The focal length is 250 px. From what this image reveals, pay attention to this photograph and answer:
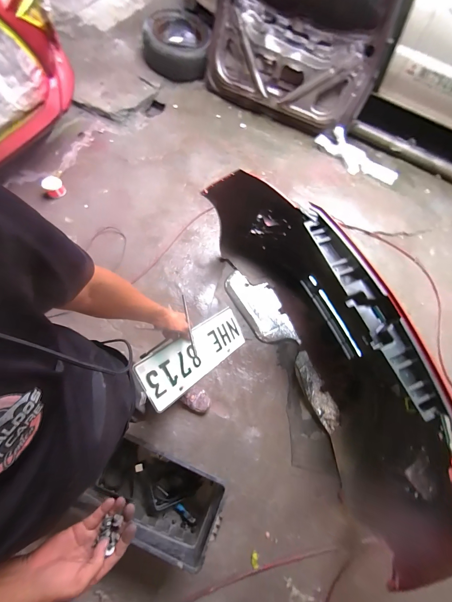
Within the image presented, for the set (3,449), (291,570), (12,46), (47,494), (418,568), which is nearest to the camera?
(3,449)

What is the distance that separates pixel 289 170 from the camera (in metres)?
2.00

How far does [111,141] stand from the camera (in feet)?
6.24

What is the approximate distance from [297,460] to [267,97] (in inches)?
93.21

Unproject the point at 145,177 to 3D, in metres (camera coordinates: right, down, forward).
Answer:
(-0.579, -0.849, 1.853)

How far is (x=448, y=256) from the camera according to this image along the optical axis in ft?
5.56

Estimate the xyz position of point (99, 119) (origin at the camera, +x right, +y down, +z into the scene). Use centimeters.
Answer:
(-91.8, -128.9, 191.3)

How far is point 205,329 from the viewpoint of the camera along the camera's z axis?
0.75m

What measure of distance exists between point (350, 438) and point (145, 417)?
986 mm

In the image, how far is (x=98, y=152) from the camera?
1.87 metres

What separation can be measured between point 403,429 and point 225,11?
2.68m

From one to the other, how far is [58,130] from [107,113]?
361mm

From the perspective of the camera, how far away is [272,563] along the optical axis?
3.293ft

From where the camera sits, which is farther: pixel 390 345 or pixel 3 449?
pixel 390 345

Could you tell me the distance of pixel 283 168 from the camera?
2.01 m

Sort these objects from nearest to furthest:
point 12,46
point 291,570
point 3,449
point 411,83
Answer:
point 3,449 < point 291,570 < point 12,46 < point 411,83

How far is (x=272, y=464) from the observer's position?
3.796 ft

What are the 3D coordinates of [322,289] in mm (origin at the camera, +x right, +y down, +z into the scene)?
(507, -46, 1387)

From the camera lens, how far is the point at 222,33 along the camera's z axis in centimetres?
191.5

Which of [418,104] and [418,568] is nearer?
[418,568]

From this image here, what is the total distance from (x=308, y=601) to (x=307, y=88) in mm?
2847

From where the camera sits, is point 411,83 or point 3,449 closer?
point 3,449

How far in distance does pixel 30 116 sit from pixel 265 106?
1546mm
